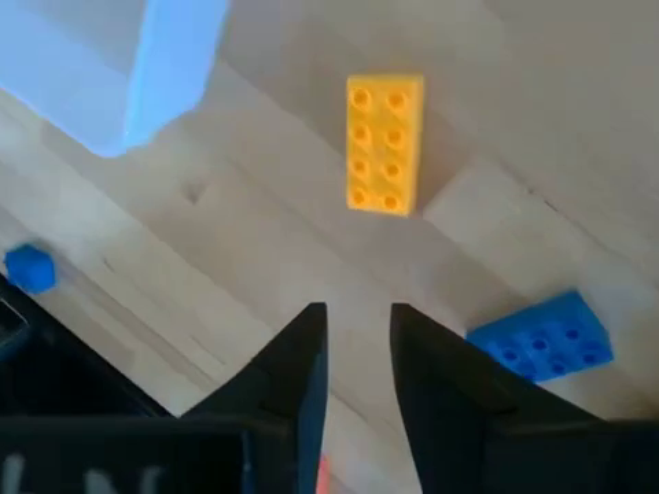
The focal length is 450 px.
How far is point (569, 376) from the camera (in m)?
0.257
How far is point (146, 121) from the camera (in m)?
0.220
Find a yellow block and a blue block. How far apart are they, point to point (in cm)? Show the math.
Yellow block: pixel (386, 143), depth ≈ 21.0 cm
Blue block: pixel (542, 334), depth ≈ 23.3 cm
Offset across the image ≈ 12.7 cm
Depth offset = 23.3 - 21.0 = 2.3 cm
Straight-line distance = √(offset across the image² + depth offset²) = √(12.7² + 2.3²) = 12.9 cm
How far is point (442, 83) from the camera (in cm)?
21.0
